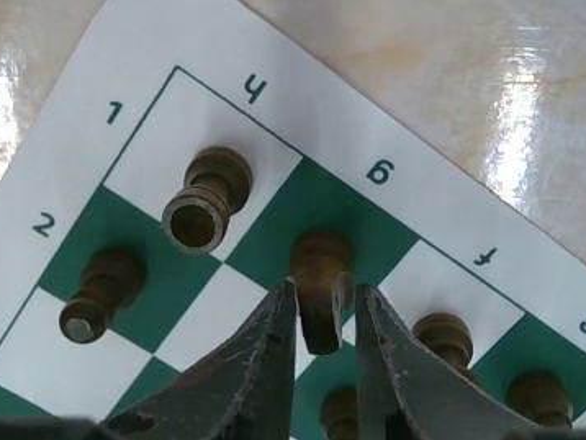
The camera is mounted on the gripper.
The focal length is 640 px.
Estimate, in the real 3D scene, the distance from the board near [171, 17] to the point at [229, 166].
about 0.037 m

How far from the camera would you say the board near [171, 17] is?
about 0.150 m

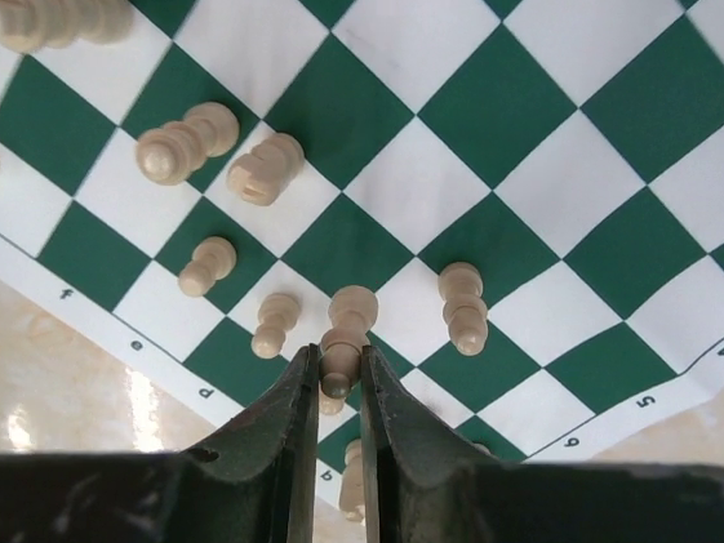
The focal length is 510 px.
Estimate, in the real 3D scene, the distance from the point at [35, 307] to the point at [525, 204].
about 0.211 m

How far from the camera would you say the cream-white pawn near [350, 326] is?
about 0.155 m

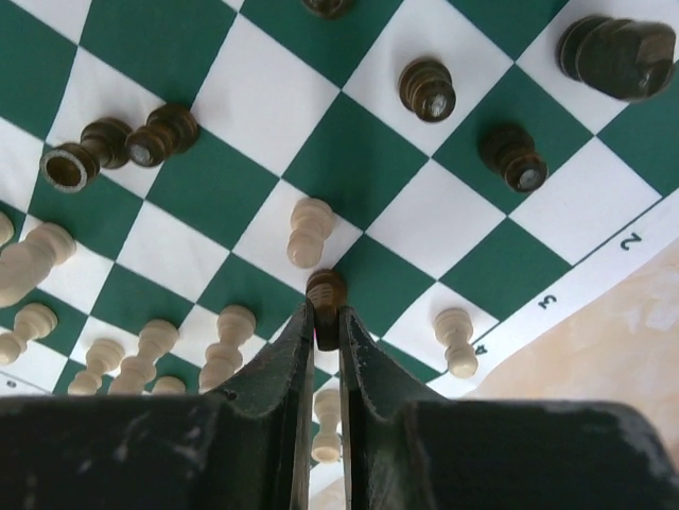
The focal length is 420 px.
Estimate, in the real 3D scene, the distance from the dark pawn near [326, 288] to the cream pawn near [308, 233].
about 0.027 m

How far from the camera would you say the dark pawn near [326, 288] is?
about 0.156 m

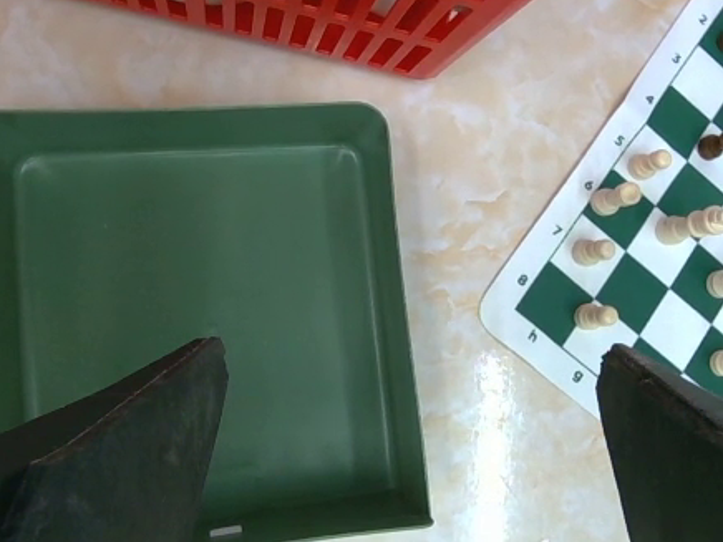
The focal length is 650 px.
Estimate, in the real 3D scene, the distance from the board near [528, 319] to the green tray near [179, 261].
about 0.196 m

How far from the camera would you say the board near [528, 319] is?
about 0.372 m

